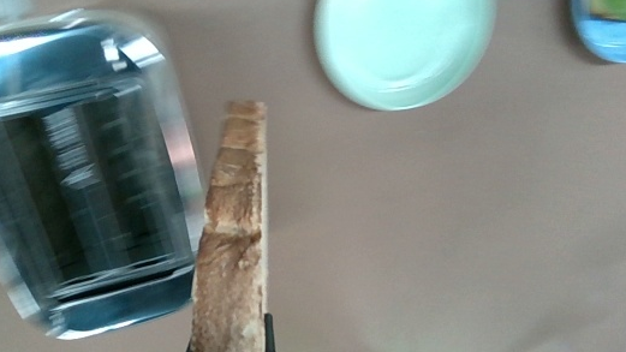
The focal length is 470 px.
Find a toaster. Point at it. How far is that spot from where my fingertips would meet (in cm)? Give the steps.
Where the fingertips would meet: pixel (236, 340), depth ~ 16.4 cm
Toaster: pixel (70, 196), depth ~ 34.3 cm
Forward = object depth - fingertip depth = 34.3 - 16.4 = 17.9 cm
Right of the fingertips ~ -13.4 cm
Down from the fingertips ~ -3.9 cm
Distance = sqrt(forward**2 + right**2 + down**2) = sqrt(17.9**2 + (-13.4)**2 + (-3.9)**2) = 22.7 cm
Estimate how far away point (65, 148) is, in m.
0.33
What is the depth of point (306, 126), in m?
0.55
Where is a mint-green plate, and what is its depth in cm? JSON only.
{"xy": [406, 15], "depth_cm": 52.5}
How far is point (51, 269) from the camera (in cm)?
35.2
